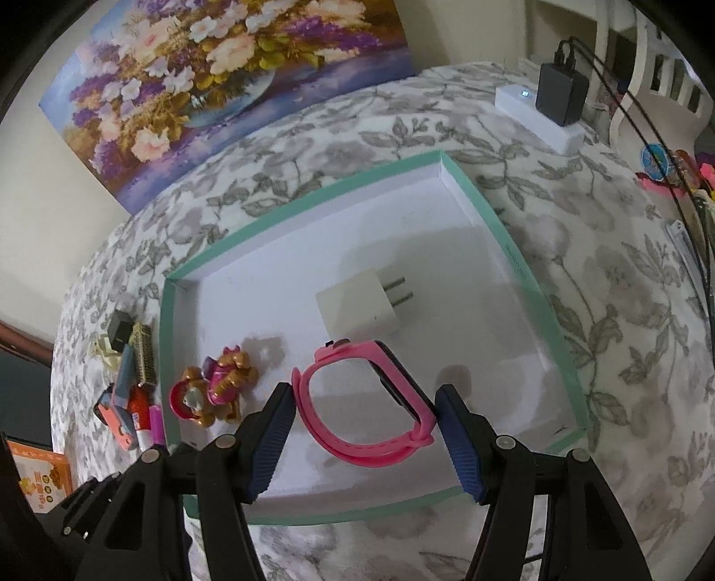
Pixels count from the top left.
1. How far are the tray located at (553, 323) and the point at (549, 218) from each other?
10.9 cm
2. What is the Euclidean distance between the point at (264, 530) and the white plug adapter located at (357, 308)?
18.9 cm
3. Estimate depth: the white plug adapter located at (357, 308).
16.6 cm
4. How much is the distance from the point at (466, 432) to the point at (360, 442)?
10.7 cm
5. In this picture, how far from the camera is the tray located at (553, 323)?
13.4 cm
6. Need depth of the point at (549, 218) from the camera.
18.3 cm
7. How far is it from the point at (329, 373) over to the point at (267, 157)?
28.7 cm
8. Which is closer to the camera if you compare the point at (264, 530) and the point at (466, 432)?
The point at (466, 432)
